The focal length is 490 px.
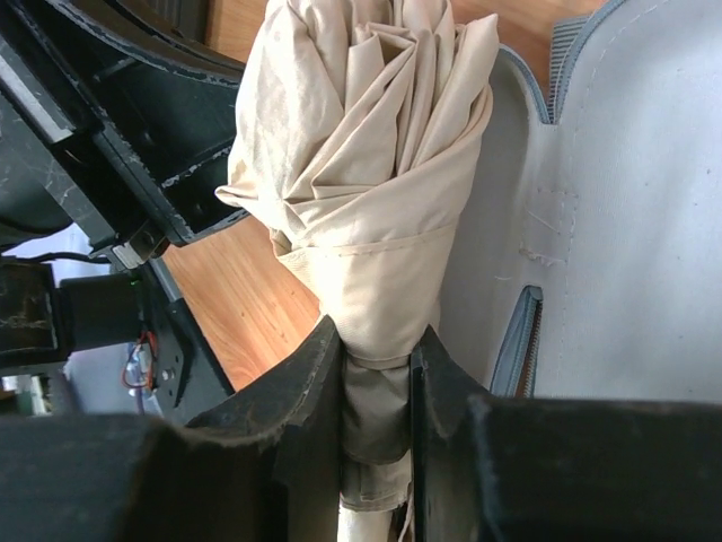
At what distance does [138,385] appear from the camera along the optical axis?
0.49 m

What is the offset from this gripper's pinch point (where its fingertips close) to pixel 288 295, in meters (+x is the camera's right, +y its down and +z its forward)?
(-0.046, -0.004, 0.124)

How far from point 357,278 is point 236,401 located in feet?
0.14

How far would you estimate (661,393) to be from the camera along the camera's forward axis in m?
0.13

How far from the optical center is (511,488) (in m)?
0.03

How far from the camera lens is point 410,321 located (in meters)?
0.12

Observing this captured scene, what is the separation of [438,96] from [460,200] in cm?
2.5

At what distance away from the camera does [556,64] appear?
141mm

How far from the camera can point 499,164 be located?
16.3cm

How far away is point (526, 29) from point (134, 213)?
14.7 cm

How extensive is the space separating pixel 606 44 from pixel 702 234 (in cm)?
5.9

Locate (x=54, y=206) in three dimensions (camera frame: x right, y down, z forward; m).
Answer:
(-0.111, -0.024, 0.184)

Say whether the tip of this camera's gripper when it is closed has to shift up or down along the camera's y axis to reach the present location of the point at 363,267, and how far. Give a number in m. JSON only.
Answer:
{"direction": "up", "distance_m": 0.018}

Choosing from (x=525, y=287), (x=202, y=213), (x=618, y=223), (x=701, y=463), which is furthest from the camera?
(x=202, y=213)

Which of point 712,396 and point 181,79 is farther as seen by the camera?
point 181,79

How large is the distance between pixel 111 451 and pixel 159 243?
162 millimetres

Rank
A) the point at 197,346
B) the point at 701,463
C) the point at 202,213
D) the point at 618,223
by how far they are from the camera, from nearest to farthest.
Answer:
the point at 701,463
the point at 618,223
the point at 202,213
the point at 197,346

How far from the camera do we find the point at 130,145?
0.17 m

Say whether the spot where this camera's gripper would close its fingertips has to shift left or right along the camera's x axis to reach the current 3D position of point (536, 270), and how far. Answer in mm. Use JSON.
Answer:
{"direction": "right", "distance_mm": 52}

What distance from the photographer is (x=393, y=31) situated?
4.15 inches

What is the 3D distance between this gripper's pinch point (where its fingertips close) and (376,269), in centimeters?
3.9

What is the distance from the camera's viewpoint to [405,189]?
0.11 metres

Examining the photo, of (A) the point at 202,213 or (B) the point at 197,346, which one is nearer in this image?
(A) the point at 202,213

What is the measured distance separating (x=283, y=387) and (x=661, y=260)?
0.11m

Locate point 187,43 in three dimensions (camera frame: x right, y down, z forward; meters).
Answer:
(-0.061, -0.081, 0.176)

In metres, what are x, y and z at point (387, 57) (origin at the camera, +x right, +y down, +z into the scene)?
(0.006, -0.048, 0.108)

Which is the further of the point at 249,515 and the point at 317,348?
the point at 317,348
